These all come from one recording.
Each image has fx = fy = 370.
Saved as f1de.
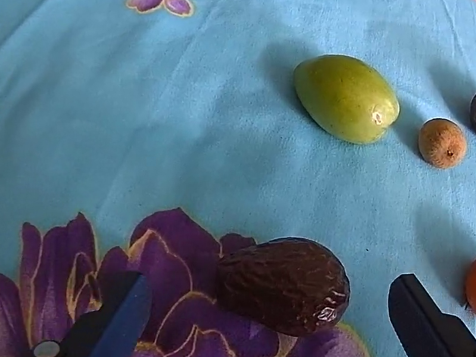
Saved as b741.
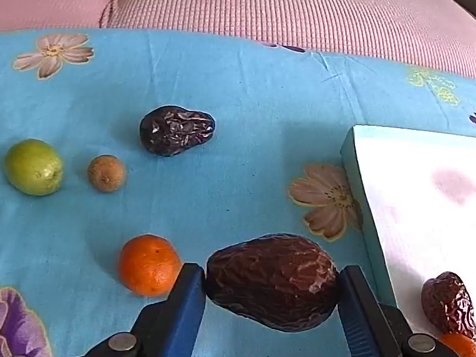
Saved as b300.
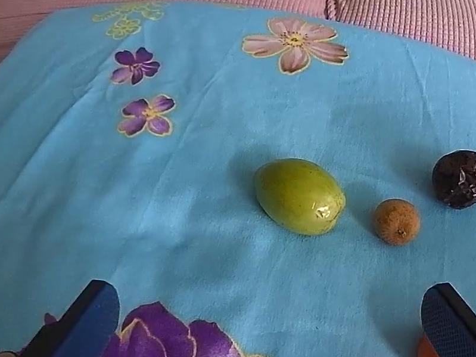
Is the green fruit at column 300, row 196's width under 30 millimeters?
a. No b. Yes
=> a.
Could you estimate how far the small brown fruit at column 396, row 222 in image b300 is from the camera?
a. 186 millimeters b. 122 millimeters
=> a.
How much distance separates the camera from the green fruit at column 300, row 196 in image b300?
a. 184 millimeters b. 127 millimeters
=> a.
